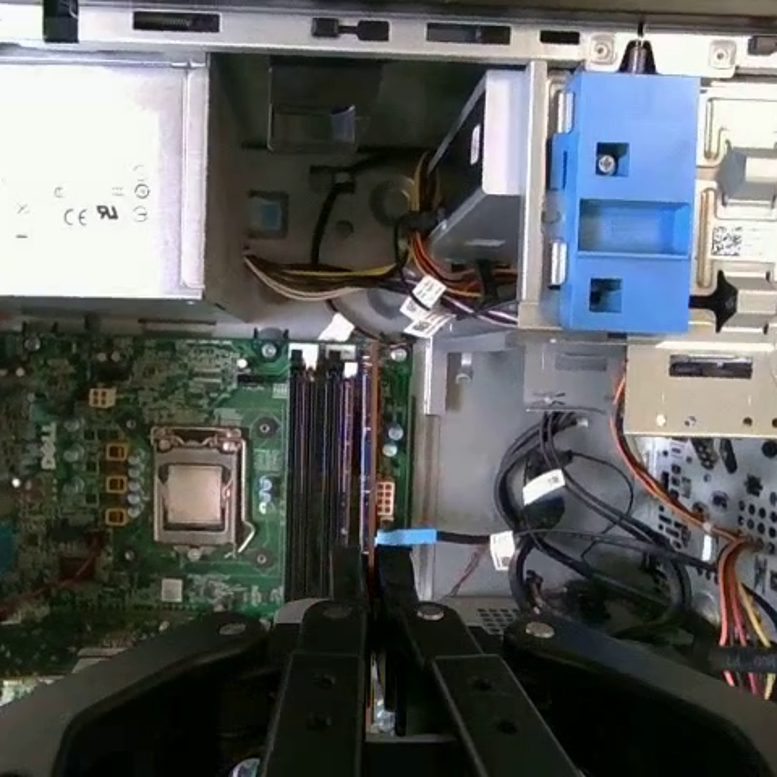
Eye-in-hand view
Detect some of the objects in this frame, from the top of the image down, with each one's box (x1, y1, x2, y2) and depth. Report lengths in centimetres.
1. blue plastic drive bracket: [547, 71, 699, 335]; 20.2 cm
2. black cable bundle: [494, 413, 691, 638]; 35.7 cm

